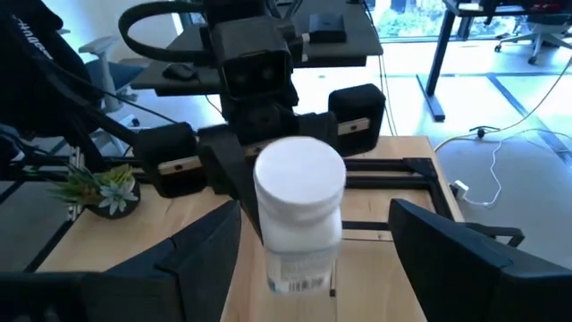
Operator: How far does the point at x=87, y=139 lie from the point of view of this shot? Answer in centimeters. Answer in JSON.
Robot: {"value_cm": 59.4}
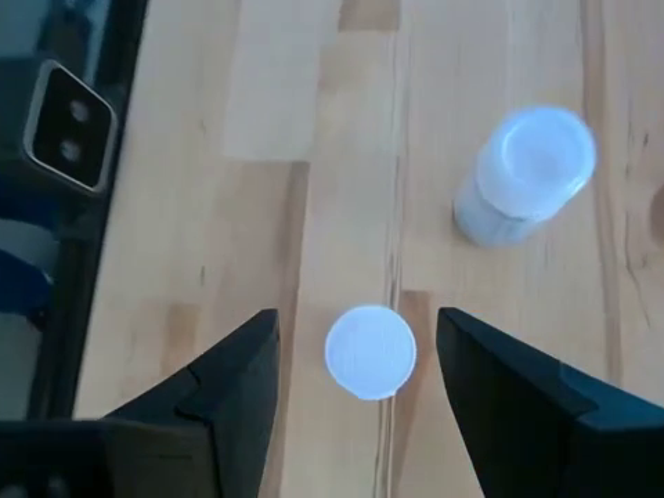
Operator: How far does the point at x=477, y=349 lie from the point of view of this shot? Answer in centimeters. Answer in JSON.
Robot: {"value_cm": 8.4}
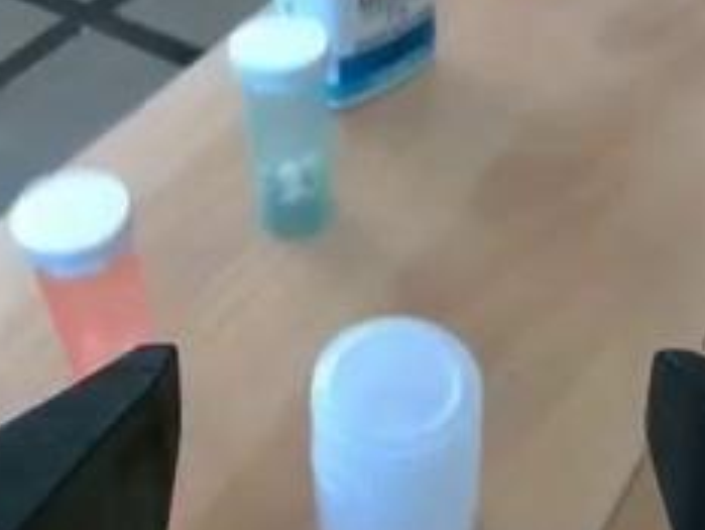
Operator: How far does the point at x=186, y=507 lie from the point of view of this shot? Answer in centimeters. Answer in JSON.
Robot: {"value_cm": 23.3}
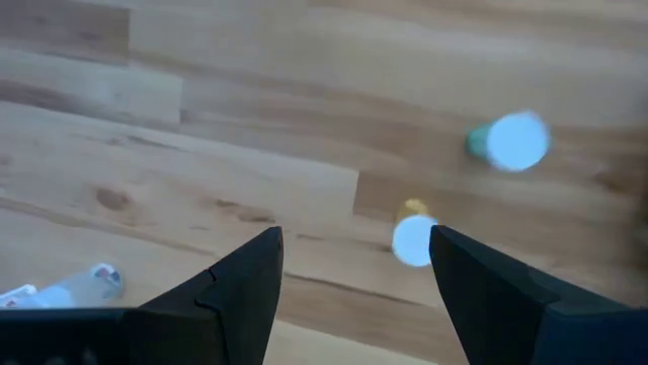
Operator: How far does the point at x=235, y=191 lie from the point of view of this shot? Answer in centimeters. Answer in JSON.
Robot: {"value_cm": 25.5}
